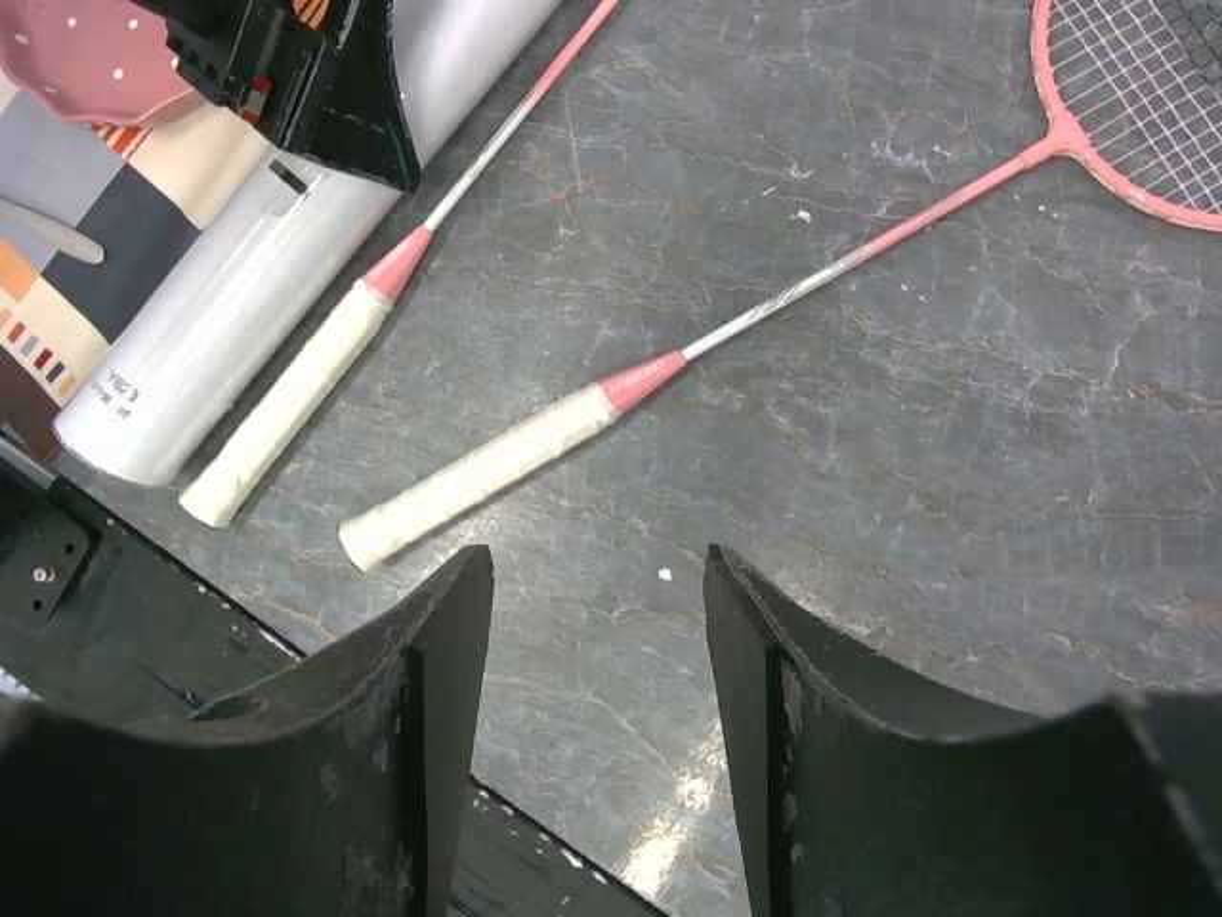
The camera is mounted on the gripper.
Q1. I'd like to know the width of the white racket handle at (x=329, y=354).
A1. About 2.5 cm.

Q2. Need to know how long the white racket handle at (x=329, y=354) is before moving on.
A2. About 16.2 cm.

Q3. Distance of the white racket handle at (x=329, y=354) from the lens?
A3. About 41.3 cm.

